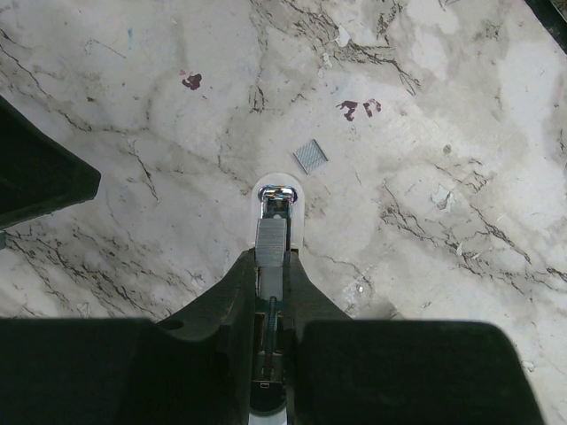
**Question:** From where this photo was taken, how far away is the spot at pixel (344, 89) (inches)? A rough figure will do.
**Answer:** 7 in

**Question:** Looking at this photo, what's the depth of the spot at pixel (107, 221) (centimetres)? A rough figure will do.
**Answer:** 19 cm

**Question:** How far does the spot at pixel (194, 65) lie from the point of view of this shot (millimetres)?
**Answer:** 171 mm

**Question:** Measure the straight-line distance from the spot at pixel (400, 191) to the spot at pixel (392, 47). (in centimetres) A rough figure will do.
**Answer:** 7 cm

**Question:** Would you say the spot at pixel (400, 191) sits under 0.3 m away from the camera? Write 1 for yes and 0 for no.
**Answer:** 1

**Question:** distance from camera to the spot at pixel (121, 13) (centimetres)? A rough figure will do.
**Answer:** 17 cm

